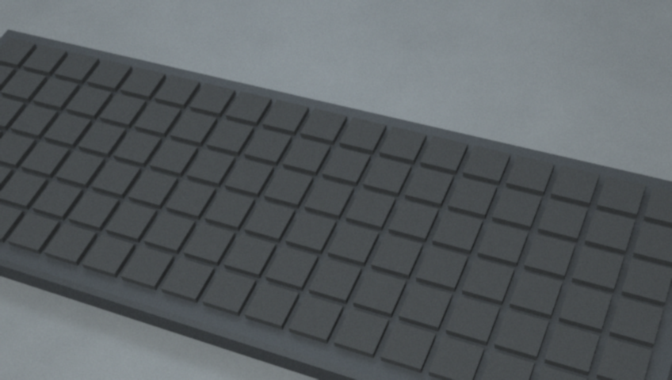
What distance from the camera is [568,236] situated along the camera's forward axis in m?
0.415

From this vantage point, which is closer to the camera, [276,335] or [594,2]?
[276,335]

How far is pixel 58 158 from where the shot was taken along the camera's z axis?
0.472m

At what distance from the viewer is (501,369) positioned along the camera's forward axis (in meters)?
0.380

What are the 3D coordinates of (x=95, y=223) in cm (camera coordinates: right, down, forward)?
(-10.2, 1.4, 44.5)

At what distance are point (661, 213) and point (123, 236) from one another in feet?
0.725

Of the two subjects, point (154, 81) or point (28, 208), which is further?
point (154, 81)

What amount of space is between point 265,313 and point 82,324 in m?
0.083

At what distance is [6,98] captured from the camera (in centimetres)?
50.7

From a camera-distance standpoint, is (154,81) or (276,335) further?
(154,81)

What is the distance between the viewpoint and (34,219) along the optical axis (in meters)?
0.451

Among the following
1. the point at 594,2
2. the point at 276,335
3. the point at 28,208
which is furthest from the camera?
the point at 594,2

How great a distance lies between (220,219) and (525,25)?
18.9 centimetres

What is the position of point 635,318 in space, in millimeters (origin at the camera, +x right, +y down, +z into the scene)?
(111, 48, 387)

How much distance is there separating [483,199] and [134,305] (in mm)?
149

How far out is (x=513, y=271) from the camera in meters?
0.406

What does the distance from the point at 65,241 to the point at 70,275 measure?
0.053 ft

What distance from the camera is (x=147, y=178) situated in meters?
0.459

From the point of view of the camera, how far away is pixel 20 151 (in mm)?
478

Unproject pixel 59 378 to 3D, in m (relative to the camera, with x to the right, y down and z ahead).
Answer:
(-0.110, 0.075, 0.418)

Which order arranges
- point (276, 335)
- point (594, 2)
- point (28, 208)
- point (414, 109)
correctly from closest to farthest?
point (276, 335) < point (28, 208) < point (414, 109) < point (594, 2)

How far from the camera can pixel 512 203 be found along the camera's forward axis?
1.404 ft

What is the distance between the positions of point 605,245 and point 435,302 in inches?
2.80
